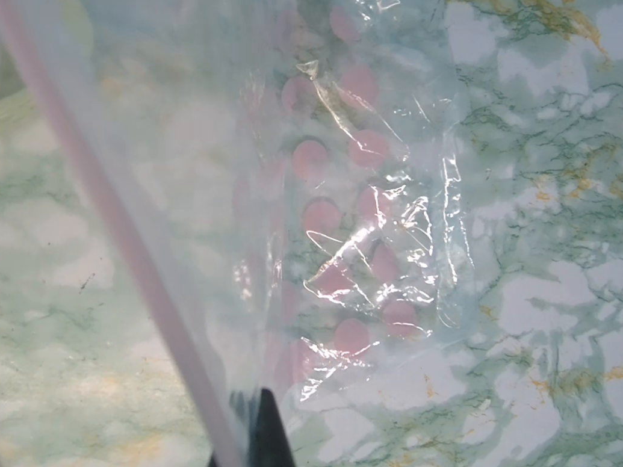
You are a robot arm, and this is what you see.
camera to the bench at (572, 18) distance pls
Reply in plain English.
The z-distance from the camera to the bench at (572, 18) is 35.1 centimetres.
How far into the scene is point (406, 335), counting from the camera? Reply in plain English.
Seen from the camera, point (406, 335) lies at a depth of 33.2 centimetres.
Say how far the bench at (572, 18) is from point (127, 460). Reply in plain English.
The straight-line distance between the bench at (572, 18) and point (127, 460) is 45.3 centimetres.
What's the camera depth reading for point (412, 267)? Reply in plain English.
From where the picture was taken, point (412, 267) is about 32.6 centimetres away.
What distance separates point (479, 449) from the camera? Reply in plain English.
The range from the camera to point (479, 449) is 36.9 centimetres.
